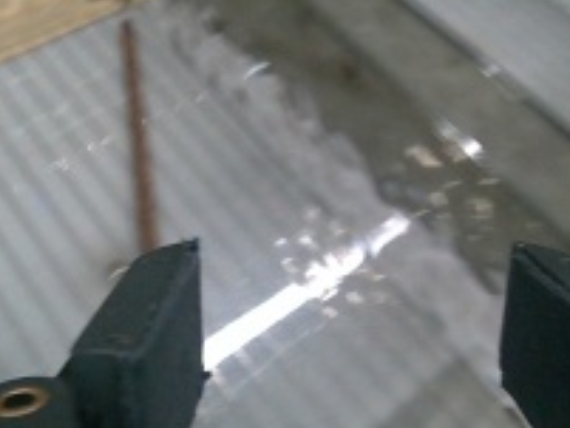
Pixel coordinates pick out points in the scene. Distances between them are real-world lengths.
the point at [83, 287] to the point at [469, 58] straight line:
5.6 inches.
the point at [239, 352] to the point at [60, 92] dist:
5.1 inches.
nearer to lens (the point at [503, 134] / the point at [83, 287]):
The point at [503, 134].
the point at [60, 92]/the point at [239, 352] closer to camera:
The point at [239, 352].
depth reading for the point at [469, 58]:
6.9 inches.
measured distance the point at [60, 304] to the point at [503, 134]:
5.8 inches.
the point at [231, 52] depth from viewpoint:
9.3 inches.
